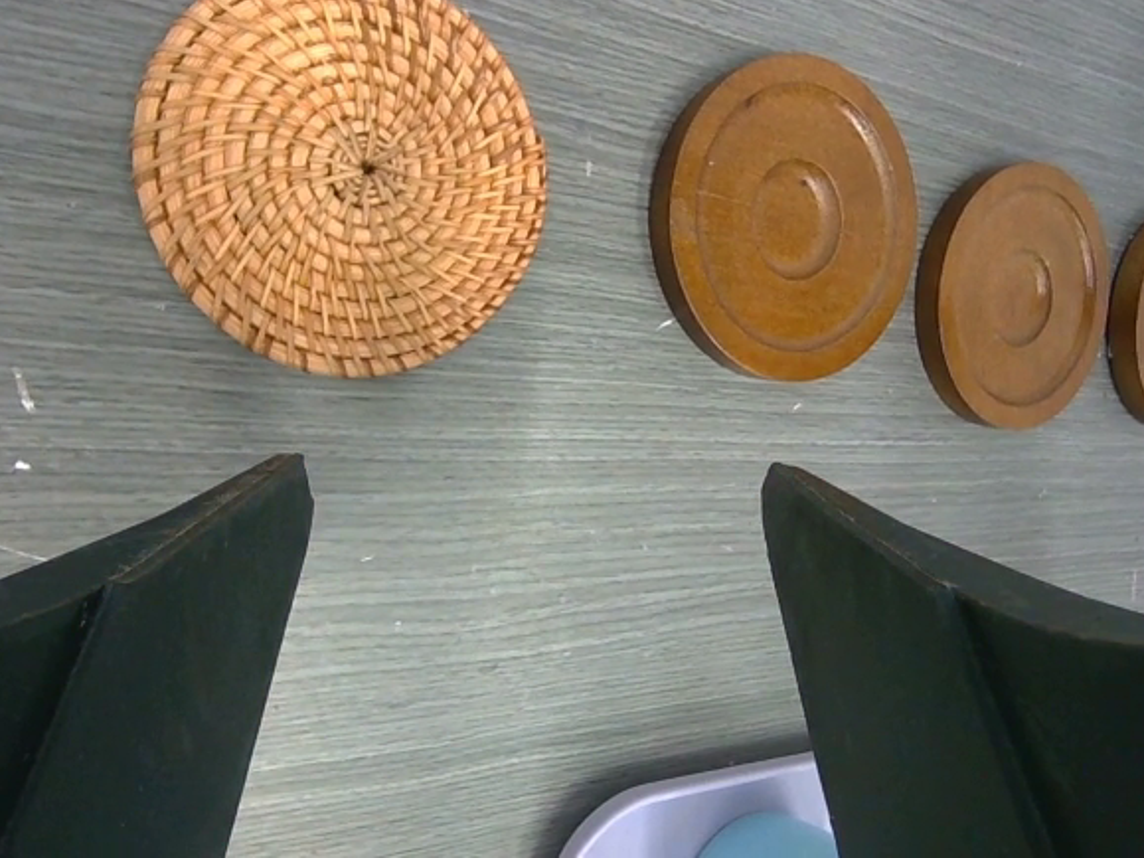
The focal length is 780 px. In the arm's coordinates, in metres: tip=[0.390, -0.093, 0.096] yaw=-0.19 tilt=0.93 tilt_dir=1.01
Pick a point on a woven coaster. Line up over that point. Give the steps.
Woven coaster: pixel (338, 169)
Going straight down, the gripper lands at: (417, 435)
Offset right in the image ~ -0.024 m
Offset up in the image ~ 0.071 m
Image right, in the arm's axes = (cos(yaw), sin(yaw)) = (cos(-0.19), sin(-0.19)) = (0.982, -0.189)
Image up, in the arm's axes = (-sin(yaw), cos(yaw)) = (0.189, 0.982)
Move = offset right * image right + offset up * image up = -0.024 * (0.982, -0.189) + 0.071 * (0.189, 0.982) = (-0.010, 0.074) m
Target = tip + move = (0.390, -0.093) + (-0.010, 0.074) = (0.380, -0.019) m
Length of the move = sqrt((-0.010)**2 + 0.074**2) = 0.075 m
Lined up to begin with (within 0.02 m)? 0.075 >= 0.02, so no
